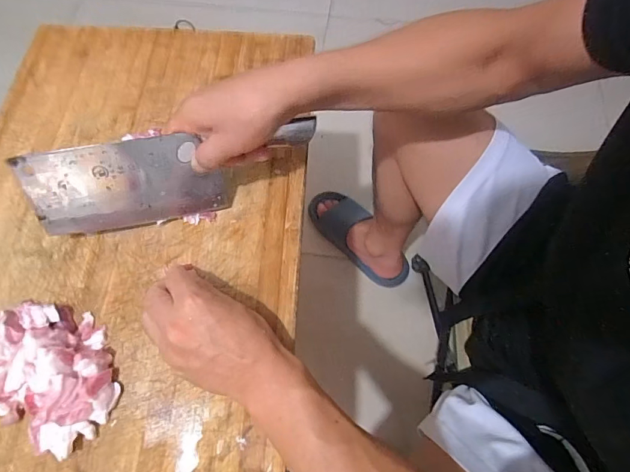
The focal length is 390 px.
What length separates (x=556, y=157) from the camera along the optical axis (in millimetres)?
596

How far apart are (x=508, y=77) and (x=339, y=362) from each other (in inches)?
24.46

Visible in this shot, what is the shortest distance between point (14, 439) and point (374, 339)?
2.083 feet

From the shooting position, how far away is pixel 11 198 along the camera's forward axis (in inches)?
16.95

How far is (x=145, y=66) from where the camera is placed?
1.673 ft

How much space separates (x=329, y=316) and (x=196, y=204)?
1.674 ft

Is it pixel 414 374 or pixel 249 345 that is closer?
pixel 249 345

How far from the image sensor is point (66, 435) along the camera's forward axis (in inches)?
12.85

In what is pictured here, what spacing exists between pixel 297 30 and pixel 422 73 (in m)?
1.007

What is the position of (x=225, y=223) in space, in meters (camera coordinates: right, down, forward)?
(-0.099, -0.014, 0.423)

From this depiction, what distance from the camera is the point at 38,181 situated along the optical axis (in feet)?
1.160

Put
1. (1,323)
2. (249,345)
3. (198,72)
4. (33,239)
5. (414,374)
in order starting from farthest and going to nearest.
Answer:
(414,374), (198,72), (33,239), (1,323), (249,345)

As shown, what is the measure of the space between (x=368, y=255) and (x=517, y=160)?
361 millimetres

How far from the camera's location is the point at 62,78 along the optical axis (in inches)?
19.82

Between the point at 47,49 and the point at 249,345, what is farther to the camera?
the point at 47,49

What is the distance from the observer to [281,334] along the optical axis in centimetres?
37.9

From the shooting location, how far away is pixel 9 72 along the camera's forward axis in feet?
5.627

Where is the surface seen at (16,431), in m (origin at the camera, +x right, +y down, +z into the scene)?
(-0.271, 0.178, 0.345)

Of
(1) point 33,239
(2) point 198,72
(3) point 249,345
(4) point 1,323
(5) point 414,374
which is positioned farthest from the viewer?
(5) point 414,374

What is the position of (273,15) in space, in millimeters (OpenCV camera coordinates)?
(-127, -674, 1174)

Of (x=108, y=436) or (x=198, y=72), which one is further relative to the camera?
(x=198, y=72)

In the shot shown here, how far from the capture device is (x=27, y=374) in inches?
12.92
